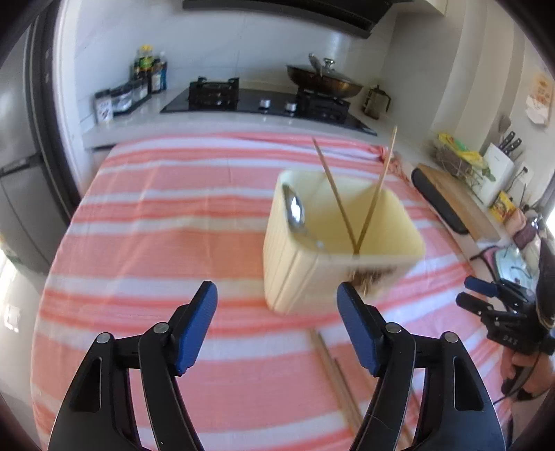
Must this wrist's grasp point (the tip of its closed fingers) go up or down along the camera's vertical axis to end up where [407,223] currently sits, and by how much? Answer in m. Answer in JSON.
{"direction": "up", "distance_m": 0.042}

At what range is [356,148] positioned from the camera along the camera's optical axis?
1.901 ft

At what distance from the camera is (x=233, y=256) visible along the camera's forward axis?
11.50 inches

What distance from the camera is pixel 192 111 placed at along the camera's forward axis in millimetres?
535

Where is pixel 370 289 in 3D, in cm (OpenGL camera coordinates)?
(10.5, -6.5, -21.3)

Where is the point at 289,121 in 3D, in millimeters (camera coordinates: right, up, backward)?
(42, 322, -580)

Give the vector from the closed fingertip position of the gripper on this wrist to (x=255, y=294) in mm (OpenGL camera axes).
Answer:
(-26, -46, -131)

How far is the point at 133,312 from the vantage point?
204 mm

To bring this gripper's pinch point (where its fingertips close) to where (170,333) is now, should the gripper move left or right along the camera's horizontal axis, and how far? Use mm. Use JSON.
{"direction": "left", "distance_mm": 40}

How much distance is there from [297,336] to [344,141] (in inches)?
21.12

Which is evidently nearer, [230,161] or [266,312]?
[266,312]

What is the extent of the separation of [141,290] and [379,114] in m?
1.240

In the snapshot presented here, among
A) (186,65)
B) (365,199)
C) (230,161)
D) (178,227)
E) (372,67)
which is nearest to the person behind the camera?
(365,199)

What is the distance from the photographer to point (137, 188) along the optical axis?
1.160 feet

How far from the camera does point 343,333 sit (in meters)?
0.240

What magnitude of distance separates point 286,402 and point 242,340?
0.088 meters

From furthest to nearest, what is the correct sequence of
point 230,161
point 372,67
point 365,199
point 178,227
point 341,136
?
point 372,67
point 341,136
point 230,161
point 178,227
point 365,199

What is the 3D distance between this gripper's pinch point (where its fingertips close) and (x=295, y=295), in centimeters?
8.7

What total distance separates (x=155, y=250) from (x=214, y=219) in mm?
105

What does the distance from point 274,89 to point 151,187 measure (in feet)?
2.836

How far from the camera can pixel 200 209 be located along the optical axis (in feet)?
1.118

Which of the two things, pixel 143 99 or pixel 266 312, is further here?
pixel 143 99

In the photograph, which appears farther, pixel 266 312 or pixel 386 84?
pixel 386 84

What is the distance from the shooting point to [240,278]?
0.893 ft

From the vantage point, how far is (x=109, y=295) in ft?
0.681

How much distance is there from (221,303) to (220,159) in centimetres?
33.2

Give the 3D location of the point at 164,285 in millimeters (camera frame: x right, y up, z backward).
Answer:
(-141, -71, -240)
